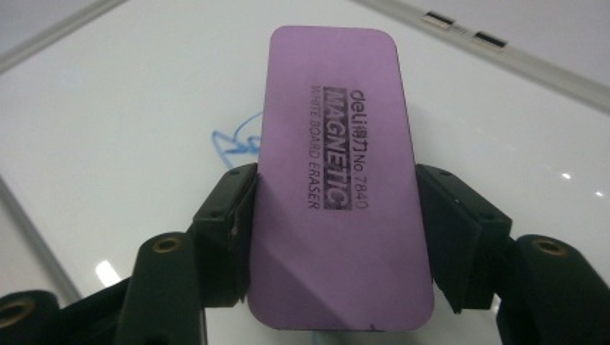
depth from camera for the blue scribble at pixel (238, 144)
Use cm. roughly 16.8 cm
Along the optical axis, what's the offset from the purple eraser at pixel (334, 173) to pixel (130, 154), in cm? roughly 8.9 cm
Depth to pixel (213, 16), please. Use cm. roughly 22.3 cm
Which is further off, pixel (594, 121) or pixel (51, 91)? pixel (51, 91)
